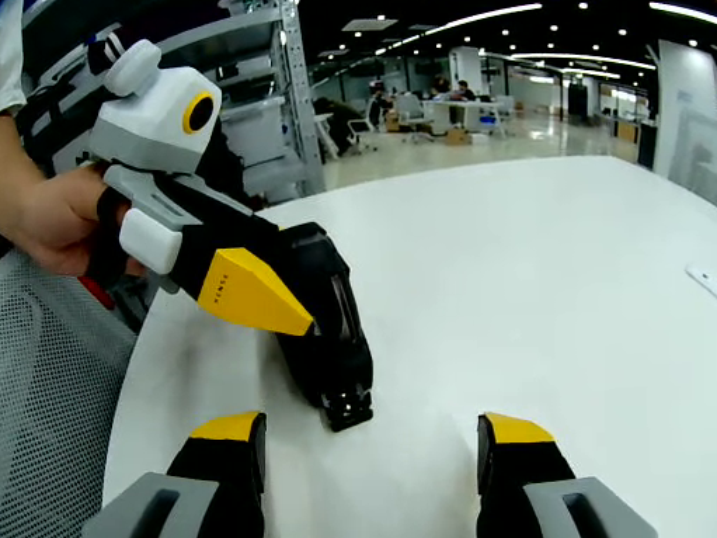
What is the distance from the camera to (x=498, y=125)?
3795 millimetres

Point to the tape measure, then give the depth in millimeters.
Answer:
[329,340], 147 millimeters

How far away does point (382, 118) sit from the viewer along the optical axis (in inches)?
187.25

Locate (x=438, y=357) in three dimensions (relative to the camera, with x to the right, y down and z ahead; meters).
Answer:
(0.051, 0.057, 0.181)

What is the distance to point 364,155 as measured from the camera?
3.845m

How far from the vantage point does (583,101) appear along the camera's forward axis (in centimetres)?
398.9

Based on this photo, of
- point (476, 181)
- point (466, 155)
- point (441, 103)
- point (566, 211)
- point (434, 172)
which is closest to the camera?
point (566, 211)

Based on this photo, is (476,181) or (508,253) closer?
(508,253)

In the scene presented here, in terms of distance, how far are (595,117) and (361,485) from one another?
6.748m

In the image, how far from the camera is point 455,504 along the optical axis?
10.2cm

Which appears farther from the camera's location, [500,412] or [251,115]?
[251,115]

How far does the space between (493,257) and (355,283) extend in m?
0.133

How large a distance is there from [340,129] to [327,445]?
450.6cm

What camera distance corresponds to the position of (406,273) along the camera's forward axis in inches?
10.37

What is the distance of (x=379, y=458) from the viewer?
131 millimetres

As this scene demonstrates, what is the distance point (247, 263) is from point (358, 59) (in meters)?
6.306

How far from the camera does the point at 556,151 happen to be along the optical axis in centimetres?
305.6

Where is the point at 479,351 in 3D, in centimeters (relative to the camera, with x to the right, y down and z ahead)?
(7.8, 5.4, 17.8)
